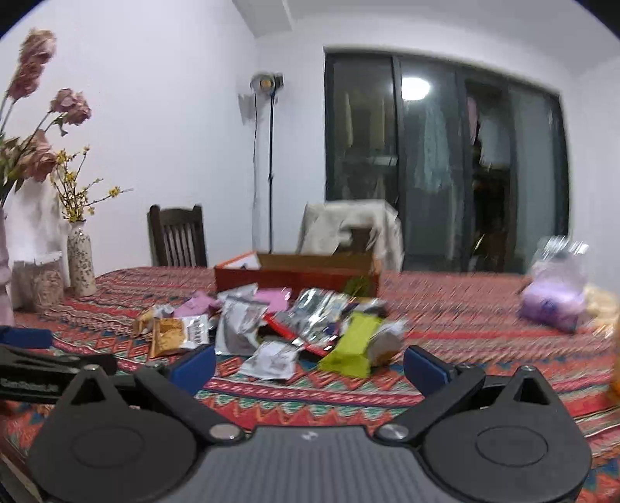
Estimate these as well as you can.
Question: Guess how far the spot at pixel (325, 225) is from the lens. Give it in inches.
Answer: 58.0 inches

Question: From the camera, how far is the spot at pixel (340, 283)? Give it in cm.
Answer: 52.4 centimeters

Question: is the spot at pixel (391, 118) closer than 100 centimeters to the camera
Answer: No

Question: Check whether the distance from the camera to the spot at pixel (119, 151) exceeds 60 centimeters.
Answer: Yes

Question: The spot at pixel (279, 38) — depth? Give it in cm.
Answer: 178.1 centimeters

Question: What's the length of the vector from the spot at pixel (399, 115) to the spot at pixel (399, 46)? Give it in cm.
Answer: 65.1 centimeters

